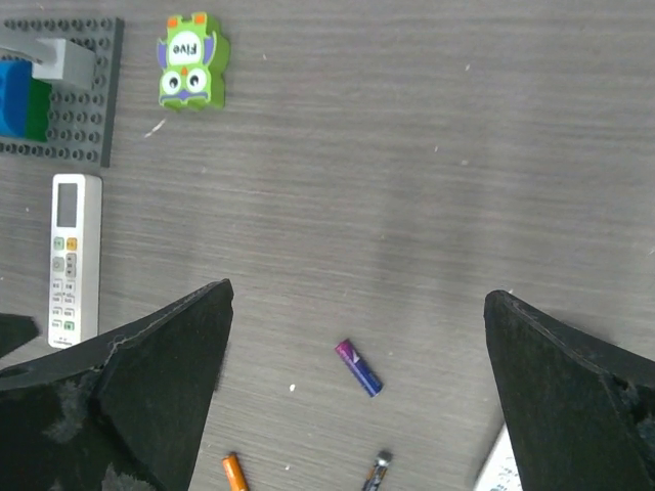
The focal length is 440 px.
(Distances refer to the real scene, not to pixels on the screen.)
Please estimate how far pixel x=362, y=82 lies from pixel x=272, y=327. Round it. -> Somewhere around 19 centimeters.
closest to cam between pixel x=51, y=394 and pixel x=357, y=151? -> Pretty sure it's pixel x=51, y=394.
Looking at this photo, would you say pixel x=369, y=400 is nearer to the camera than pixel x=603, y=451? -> Nope.
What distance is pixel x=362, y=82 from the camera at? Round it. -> 32 centimeters or so.
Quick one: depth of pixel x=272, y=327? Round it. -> Roughly 34 centimeters.
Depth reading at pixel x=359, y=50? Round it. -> Estimated at 32 centimeters.
